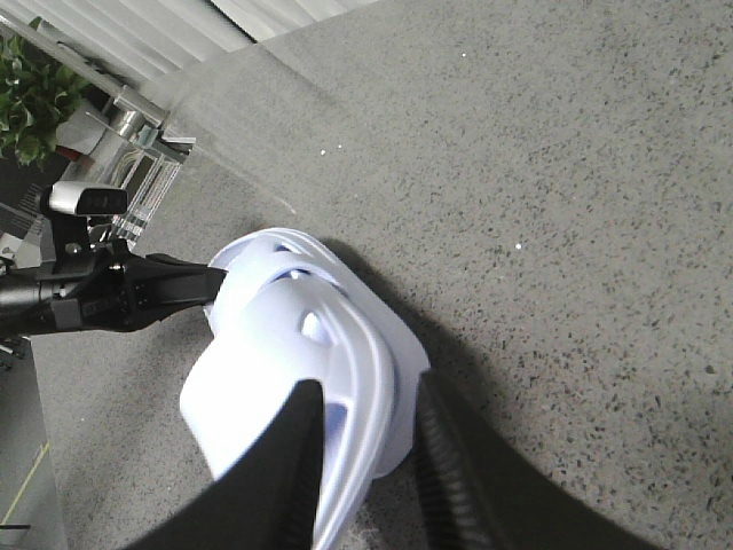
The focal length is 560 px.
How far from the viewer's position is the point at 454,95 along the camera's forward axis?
42.0 cm

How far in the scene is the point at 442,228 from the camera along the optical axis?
357 millimetres

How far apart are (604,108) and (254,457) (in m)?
0.29

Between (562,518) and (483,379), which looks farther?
(483,379)

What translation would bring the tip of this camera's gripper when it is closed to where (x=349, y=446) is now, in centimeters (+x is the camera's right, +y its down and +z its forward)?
(-0.9, 4.3, 11.2)

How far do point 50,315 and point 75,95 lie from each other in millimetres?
1261

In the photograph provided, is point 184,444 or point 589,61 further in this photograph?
point 184,444

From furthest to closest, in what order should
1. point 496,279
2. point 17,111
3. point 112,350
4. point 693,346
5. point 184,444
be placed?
1. point 17,111
2. point 112,350
3. point 184,444
4. point 496,279
5. point 693,346

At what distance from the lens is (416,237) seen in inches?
14.63

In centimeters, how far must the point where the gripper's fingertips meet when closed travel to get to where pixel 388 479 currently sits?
19.3

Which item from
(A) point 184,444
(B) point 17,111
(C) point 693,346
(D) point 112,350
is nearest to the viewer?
(C) point 693,346

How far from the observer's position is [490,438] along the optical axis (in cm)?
8.6

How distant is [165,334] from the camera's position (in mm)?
601

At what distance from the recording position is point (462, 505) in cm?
8.4

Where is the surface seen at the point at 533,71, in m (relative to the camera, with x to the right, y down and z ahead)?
(0.106, -0.125, 0.368)

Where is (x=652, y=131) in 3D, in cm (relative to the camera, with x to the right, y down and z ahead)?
(13.9, -6.5, 27.9)

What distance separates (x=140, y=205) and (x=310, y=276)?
0.72 m

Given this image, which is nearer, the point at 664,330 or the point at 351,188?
the point at 664,330

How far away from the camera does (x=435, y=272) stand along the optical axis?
0.34 metres

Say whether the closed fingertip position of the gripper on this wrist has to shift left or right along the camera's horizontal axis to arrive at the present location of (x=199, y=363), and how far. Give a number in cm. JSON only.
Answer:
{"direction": "left", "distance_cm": 9.4}

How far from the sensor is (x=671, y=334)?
0.23 m

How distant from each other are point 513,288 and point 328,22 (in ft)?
1.74

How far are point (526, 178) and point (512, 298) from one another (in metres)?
0.08

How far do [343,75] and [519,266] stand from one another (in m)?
0.37

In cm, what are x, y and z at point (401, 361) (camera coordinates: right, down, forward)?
(1.5, 4.8, 27.4)

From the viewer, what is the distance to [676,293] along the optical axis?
0.762ft

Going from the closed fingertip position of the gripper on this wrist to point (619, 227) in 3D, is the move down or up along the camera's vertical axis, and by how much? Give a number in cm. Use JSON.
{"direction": "up", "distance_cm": 4.9}
